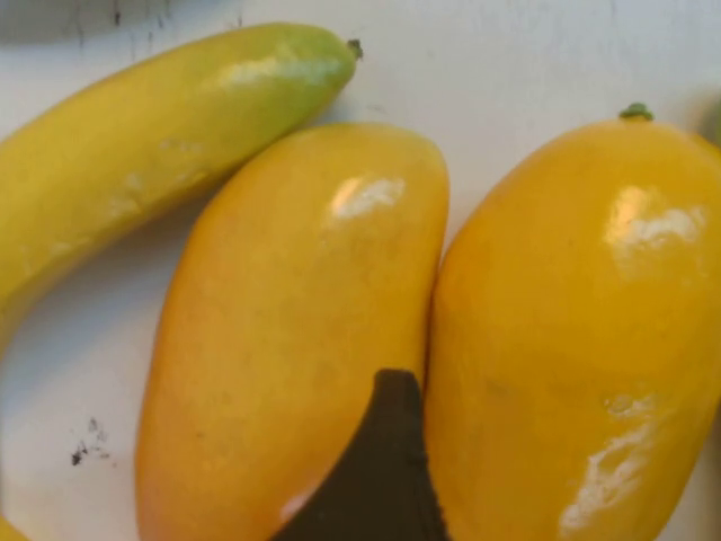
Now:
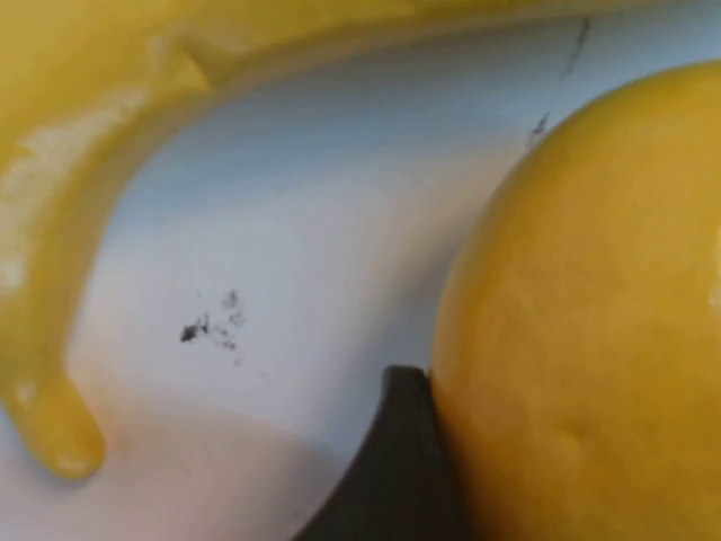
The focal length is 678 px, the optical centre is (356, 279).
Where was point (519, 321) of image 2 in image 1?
[160, 390]
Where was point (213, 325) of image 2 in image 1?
[89, 446]
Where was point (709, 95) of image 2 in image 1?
[209, 233]
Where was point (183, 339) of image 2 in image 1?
[74, 463]
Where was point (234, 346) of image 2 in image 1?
[108, 455]
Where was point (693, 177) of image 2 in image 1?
[202, 285]
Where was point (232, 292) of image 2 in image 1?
[92, 419]
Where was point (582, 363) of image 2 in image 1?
[185, 401]
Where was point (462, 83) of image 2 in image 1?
[166, 234]
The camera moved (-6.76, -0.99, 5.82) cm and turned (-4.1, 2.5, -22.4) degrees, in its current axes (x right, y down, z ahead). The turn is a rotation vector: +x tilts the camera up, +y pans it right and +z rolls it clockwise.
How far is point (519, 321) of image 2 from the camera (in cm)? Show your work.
In image 1: (160, 390)
Lens distortion: small
Without the rotation = (160, 390) rotated by (4.1, -2.5, 22.4) degrees = (111, 254)
Shift in x = 111 - 519 = -408 px
Pixels from centre = 111 - 356 = -245 px
Depth = (focal length * move right - pixels from centre * move ahead) / shift = (678 * (-6.76) - (-245) * 5.82) / (-408) = (-4583.28 - (-1425.9)) / (-408) = -3157.38 / (-408) = 7.7 cm
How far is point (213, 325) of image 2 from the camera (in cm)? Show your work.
In image 1: (89, 446)
Lens distortion: small
Without the rotation = (89, 446) rotated by (4.1, -2.5, 22.4) degrees = (23, 279)
Shift in x = 23 - 213 = -190 px
Pixels from centre = 23 - 356 = -333 px
Depth = (focal length * move right - pixels from centre * move ahead) / shift = (678 * (-6.76) - (-333) * 5.82) / (-190) = (-4583.28 - (-1938.06)) / (-190) = -2645.22 / (-190) = 13.9 cm
